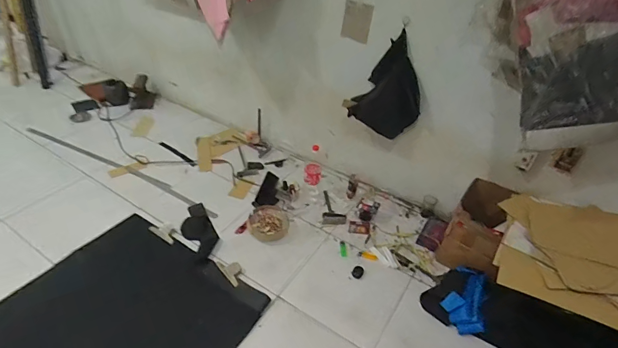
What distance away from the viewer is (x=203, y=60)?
1.969 m

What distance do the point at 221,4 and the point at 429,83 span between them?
0.885 metres

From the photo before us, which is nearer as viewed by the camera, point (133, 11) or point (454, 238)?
point (454, 238)

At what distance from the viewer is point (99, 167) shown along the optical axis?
1.850 meters

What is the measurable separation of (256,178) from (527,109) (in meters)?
1.249

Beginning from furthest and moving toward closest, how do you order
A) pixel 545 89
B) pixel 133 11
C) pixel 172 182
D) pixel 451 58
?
pixel 133 11
pixel 172 182
pixel 451 58
pixel 545 89

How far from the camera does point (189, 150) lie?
2083mm

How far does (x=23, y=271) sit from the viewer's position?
1.412 metres

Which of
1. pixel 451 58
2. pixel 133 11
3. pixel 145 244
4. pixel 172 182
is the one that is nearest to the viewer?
pixel 451 58

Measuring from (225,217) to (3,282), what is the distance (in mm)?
834

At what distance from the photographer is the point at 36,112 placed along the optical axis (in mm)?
2168

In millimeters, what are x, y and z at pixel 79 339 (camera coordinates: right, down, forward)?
(-815, 588, 1342)

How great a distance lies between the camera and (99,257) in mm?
1483

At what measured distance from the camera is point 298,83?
1816 millimetres

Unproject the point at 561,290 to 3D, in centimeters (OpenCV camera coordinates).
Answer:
(79.3, 36.7, 118.9)

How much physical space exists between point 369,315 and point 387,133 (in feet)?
2.539

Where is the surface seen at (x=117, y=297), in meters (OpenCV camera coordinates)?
(-0.720, 0.465, 1.424)

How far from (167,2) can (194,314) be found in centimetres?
143.7

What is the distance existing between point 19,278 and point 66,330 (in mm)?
273

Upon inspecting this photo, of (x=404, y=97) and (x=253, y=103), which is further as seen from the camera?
(x=253, y=103)

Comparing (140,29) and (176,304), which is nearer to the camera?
(176,304)

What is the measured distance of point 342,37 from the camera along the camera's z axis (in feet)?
5.138

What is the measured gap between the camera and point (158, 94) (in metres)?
2.373
